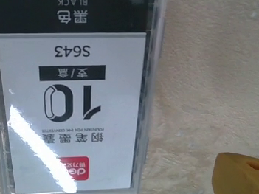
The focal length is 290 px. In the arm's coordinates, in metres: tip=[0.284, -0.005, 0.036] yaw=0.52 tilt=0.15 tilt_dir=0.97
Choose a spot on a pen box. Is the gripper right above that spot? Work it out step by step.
Pen box: pixel (72, 82)
Where the gripper would land: (93, 147)
Offset right in the picture ≈ -0.007 m
Offset up in the picture ≈ 0.027 m
Picture right, in the arm's axes = (cos(yaw), sin(yaw)) = (cos(0.52), sin(0.52)) = (0.868, 0.497)
Picture up, in the arm's axes = (-sin(yaw), cos(yaw)) = (-0.497, 0.868)
Move = offset right × picture right + offset up × picture up = -0.007 × (0.868, 0.497) + 0.027 × (-0.497, 0.868) = (-0.019, 0.020) m
Target = tip + move = (0.284, -0.005) + (-0.019, 0.020) = (0.265, 0.015) m
Distance to move = √((-0.019)² + 0.020²) = 0.028 m
Lined up (within 0.02 m)? 0.028 ≥ 0.02, so no
